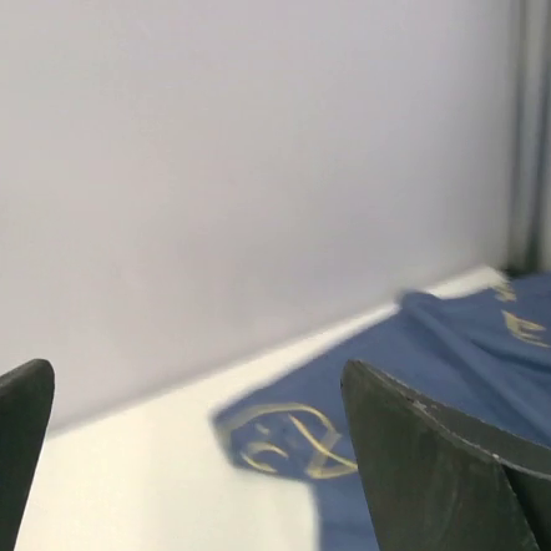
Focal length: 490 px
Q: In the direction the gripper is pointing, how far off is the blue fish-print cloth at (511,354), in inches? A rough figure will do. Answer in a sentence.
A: Along the gripper's pointing direction, the blue fish-print cloth at (511,354) lies ahead of the fingertips by 7 in.
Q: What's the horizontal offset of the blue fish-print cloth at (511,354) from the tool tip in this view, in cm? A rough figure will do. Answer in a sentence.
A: For the fingers to line up with the blue fish-print cloth at (511,354), the hand should shift 29 cm right.
